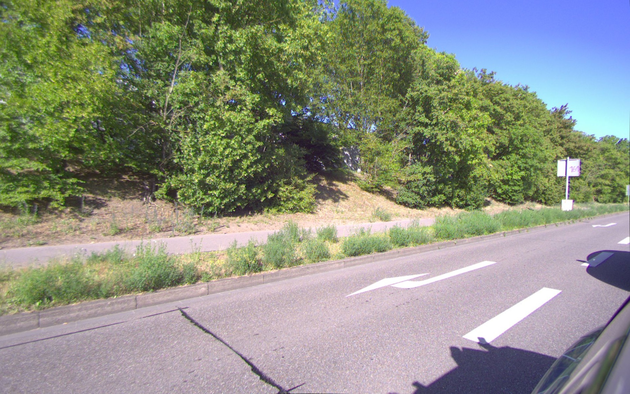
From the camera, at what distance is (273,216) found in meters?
11.8

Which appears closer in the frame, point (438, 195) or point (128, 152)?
point (128, 152)

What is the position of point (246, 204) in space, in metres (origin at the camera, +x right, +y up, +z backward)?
(-2.44, -0.40, -12.34)

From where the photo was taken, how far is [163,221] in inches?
345

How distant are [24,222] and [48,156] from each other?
2.56 meters

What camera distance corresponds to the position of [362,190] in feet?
59.6

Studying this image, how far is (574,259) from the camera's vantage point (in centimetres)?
788

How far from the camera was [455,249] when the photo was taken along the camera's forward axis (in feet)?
30.9

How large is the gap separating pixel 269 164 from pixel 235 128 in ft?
9.88

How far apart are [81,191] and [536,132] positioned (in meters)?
29.5

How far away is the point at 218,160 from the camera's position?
1072cm

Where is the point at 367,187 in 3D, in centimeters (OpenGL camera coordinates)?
(327, 29, -1857)

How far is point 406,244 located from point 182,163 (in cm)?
677

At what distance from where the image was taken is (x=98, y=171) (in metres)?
11.0

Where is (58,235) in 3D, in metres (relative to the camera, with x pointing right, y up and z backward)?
(-5.74, -0.93, -7.43)

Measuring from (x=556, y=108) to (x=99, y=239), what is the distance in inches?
1865

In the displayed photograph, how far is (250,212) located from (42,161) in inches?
239

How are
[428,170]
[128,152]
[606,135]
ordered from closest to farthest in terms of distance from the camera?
[128,152]
[428,170]
[606,135]

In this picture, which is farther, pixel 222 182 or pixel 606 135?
pixel 606 135

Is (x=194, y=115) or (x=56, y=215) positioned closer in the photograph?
(x=56, y=215)

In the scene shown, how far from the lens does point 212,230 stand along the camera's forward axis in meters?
9.53

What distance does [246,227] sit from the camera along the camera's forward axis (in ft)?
33.8

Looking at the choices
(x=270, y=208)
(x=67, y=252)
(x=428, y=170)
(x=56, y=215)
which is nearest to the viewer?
(x=67, y=252)
